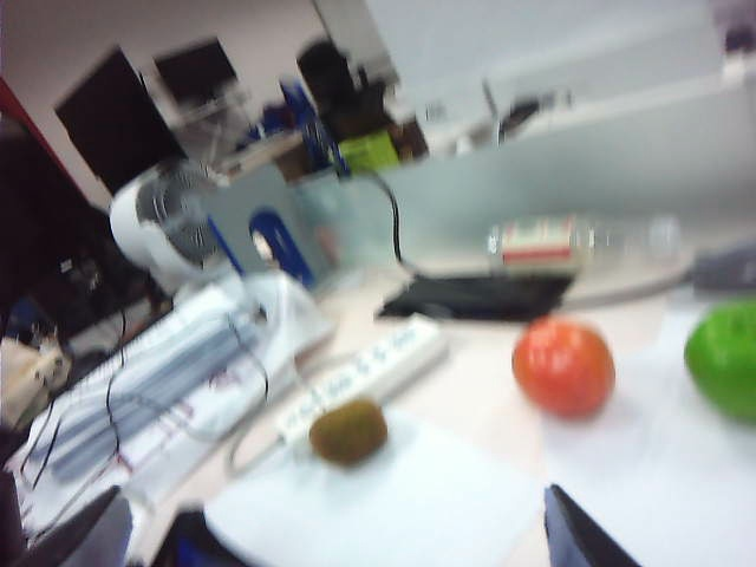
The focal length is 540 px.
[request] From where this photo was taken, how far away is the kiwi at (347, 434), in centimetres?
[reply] ~47.4 cm.
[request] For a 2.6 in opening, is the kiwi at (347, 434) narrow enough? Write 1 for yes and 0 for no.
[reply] 1
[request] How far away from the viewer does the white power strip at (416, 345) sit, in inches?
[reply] ~22.2 in.
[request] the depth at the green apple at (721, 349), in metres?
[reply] ~0.332 m.
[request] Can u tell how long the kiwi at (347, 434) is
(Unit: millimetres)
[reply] ~70 mm.
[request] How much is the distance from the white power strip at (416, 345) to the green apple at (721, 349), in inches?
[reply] ~11.4 in.
